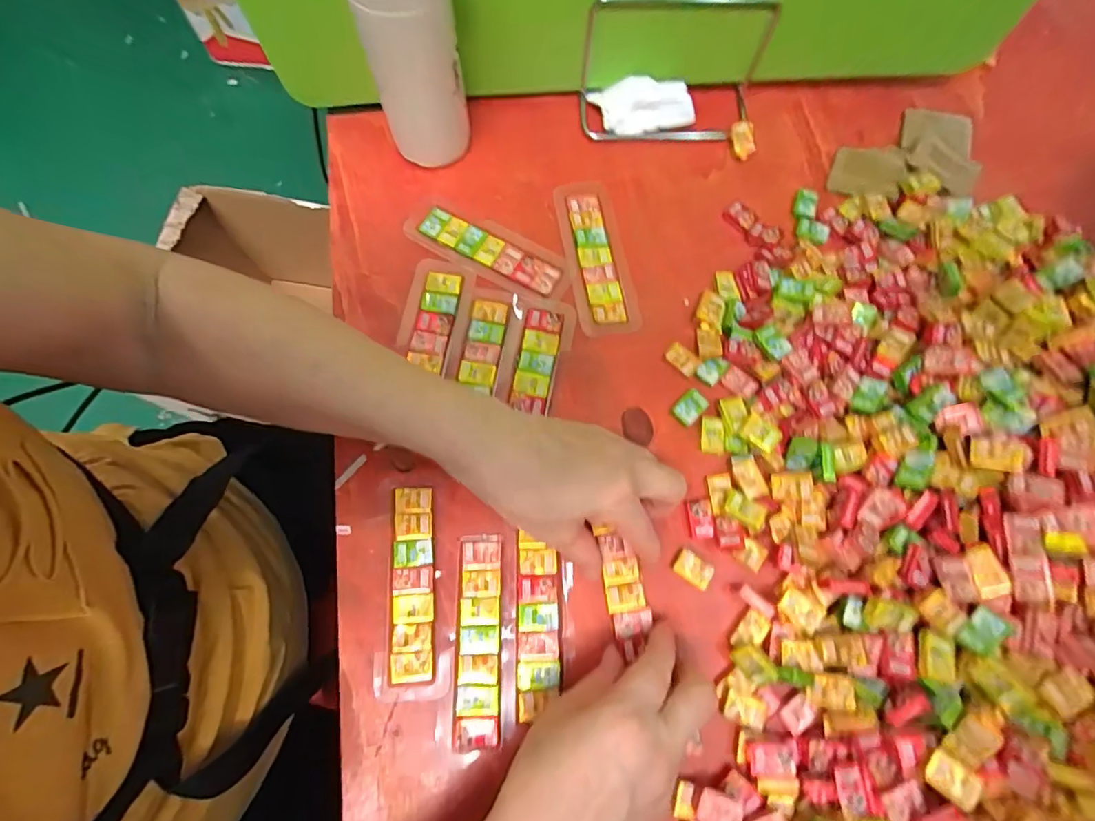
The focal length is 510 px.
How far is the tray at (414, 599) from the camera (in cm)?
33.3
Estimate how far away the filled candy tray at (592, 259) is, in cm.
40.6
